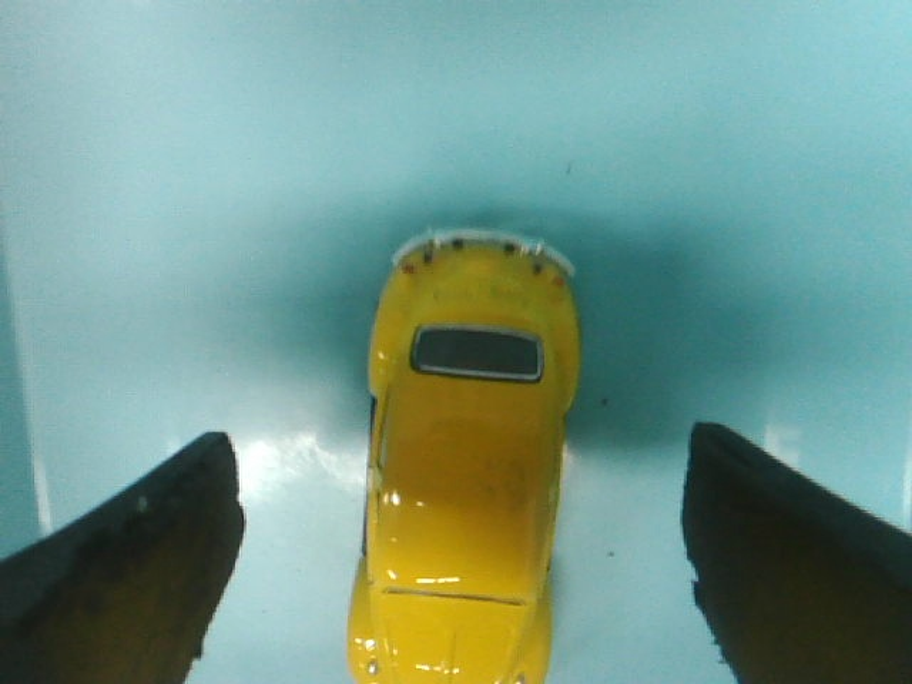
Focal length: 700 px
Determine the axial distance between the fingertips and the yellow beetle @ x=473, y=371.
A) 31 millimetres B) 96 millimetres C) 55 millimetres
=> A) 31 millimetres
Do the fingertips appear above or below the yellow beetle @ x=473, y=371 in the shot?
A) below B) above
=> A) below
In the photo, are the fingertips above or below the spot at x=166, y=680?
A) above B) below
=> A) above
